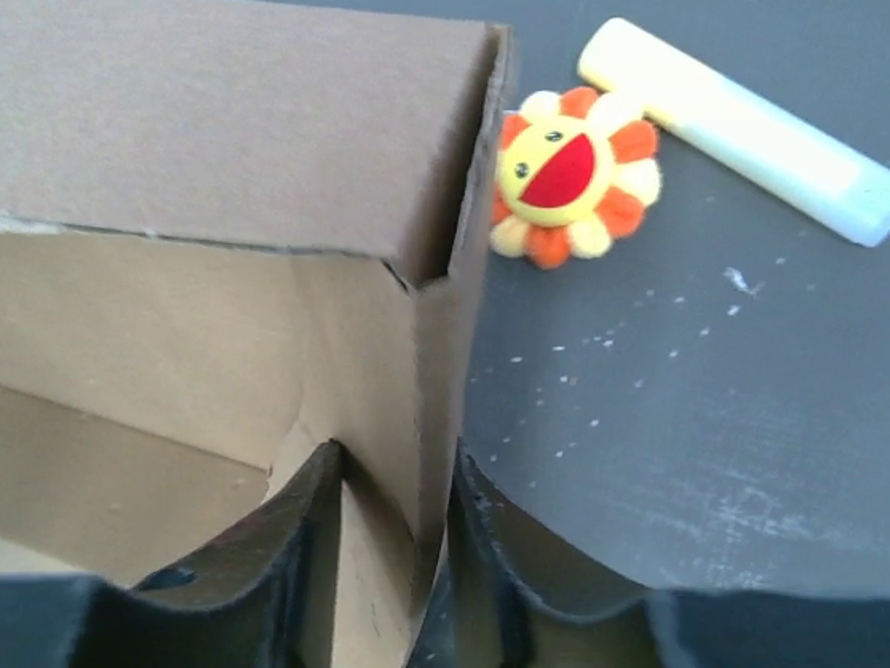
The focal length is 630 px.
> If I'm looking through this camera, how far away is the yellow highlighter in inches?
8.0
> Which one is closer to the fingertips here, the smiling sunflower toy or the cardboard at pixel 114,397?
smiling sunflower toy
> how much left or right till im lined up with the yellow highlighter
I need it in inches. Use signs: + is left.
-5.0
